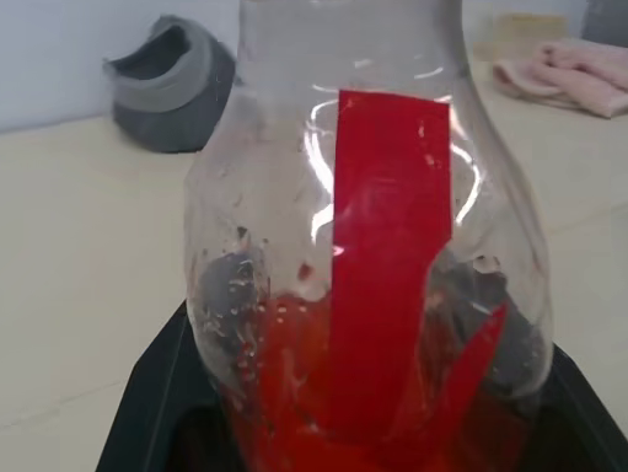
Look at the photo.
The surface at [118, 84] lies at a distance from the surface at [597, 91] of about 18.4 inches.
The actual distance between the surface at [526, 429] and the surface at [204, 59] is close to 15.6 inches.
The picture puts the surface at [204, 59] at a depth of 15.8 inches.
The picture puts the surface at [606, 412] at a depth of 2.7 inches.
